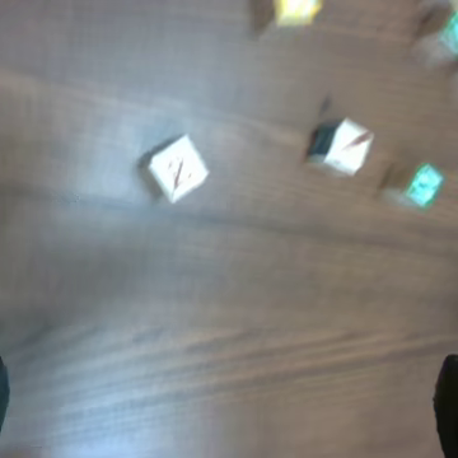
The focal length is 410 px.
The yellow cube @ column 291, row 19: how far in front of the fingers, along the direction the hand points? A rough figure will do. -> 26 centimeters
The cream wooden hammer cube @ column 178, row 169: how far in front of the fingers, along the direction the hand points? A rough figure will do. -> 19 centimeters
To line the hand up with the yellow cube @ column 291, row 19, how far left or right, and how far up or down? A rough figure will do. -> 6 centimeters to the right, then 8 centimeters up
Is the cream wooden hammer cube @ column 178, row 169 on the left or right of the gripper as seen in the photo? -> Left
